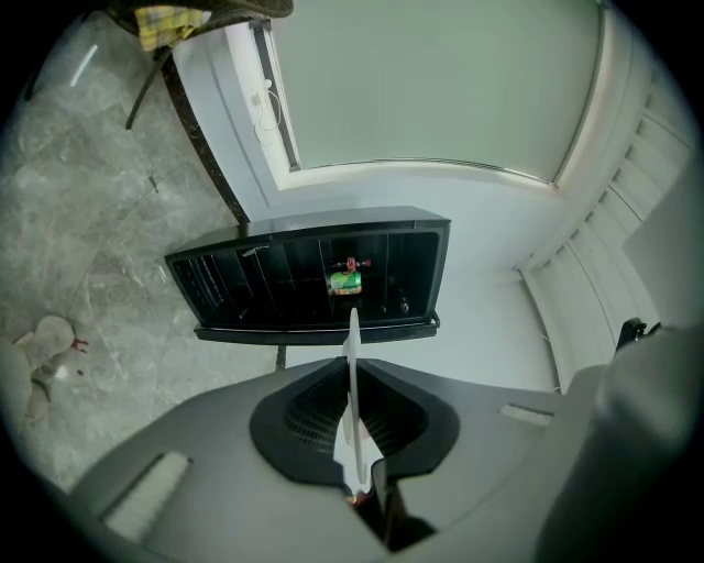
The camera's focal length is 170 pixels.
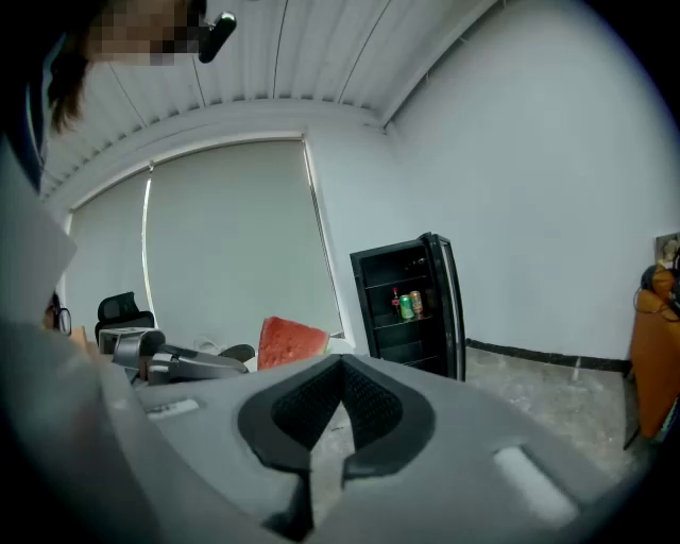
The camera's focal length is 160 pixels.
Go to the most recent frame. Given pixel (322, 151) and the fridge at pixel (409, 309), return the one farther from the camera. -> pixel (322, 151)
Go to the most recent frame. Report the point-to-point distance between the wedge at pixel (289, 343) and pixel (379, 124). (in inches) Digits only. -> 94.9
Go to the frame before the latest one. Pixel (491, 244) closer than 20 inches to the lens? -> no
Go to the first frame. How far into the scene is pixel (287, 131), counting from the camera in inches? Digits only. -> 29.0
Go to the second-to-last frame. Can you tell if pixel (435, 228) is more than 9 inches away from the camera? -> yes
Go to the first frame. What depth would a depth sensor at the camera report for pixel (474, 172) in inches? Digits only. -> 31.8
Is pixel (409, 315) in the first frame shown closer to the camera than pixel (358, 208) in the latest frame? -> yes
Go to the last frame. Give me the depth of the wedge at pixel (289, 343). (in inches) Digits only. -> 6.1
